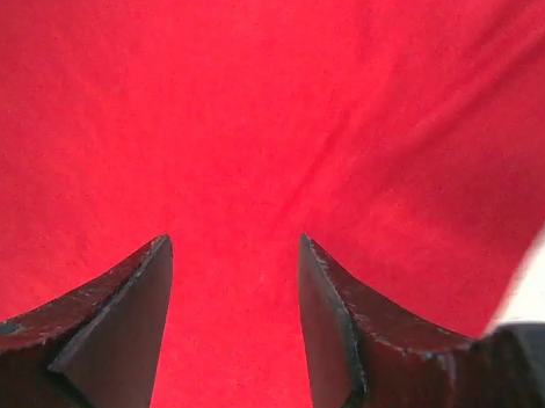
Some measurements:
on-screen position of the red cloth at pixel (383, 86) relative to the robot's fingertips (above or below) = Above.
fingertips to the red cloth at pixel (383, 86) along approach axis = 11.4 centimetres.
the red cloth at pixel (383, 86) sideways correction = Right: 7.4 centimetres.
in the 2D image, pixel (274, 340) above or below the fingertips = Below.
